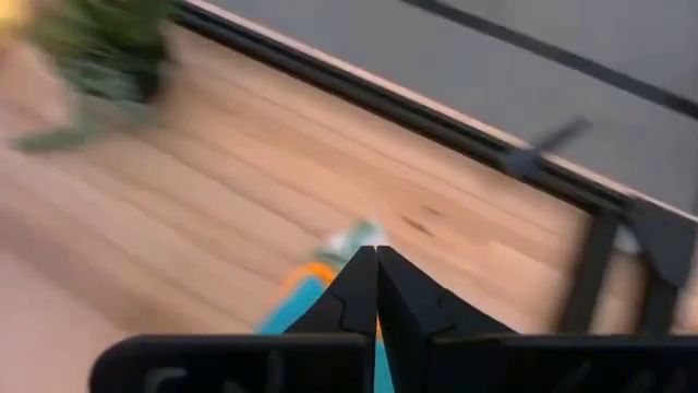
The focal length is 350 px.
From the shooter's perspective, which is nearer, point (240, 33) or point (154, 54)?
point (154, 54)

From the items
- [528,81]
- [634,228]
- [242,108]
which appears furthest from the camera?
[528,81]

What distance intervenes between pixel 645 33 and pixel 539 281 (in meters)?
1.540

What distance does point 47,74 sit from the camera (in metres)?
0.369

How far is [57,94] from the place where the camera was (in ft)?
1.188

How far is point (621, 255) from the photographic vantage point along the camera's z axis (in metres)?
0.293

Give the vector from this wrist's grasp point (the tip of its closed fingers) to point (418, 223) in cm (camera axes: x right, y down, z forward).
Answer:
(5.1, 0.4, 21.0)

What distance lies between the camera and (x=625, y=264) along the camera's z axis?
29.2 centimetres

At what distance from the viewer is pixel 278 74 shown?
0.368 m

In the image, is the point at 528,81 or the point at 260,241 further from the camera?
the point at 528,81

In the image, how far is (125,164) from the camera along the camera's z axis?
13.28 inches

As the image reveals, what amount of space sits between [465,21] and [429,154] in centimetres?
123.7

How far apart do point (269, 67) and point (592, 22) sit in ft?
4.843

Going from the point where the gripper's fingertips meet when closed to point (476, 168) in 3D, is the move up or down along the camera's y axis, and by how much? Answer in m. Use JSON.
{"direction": "up", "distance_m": 0.046}

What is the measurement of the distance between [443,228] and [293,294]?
142 mm

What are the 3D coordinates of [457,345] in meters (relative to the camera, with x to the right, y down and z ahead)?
(0.015, 0.021, 0.050)

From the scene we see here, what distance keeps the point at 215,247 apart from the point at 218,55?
0.671ft

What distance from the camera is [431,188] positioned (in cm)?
33.0

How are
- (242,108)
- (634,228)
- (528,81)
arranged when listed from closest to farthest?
(634,228) < (242,108) < (528,81)

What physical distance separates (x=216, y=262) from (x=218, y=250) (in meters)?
0.011

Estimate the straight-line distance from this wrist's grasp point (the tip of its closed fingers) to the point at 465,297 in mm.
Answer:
218

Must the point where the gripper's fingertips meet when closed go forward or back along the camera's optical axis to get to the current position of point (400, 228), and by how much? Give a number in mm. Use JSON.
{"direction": "forward", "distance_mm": 209}

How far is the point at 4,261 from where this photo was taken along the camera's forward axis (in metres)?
0.309

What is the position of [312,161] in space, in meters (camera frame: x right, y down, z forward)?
(-0.036, -0.035, 0.339)

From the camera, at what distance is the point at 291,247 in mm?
313

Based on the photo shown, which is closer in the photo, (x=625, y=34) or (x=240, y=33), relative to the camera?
(x=240, y=33)

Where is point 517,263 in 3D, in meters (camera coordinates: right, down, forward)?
(0.145, 0.057, 0.307)
